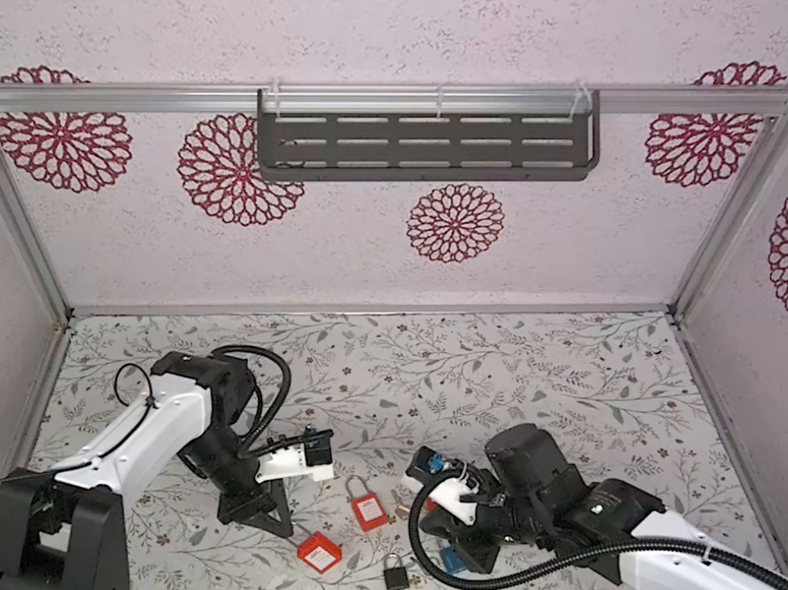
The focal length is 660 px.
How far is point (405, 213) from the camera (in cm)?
112.6
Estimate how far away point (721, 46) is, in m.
0.906
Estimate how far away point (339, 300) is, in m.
1.274
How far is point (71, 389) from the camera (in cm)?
112.4
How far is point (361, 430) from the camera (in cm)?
106.4
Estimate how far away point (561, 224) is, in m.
1.149
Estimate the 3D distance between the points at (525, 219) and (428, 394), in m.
0.350
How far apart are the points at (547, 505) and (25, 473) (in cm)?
45.0
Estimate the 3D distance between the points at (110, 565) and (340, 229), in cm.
78.0
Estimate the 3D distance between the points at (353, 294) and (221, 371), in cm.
62.6
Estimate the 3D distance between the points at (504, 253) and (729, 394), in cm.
47.0
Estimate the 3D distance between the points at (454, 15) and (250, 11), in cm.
26.9
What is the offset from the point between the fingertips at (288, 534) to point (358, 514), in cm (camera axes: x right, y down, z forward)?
9.0, 0.5, 13.6
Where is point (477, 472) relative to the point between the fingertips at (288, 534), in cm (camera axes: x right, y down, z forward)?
21.6, -9.3, -10.2
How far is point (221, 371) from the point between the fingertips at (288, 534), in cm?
26.2
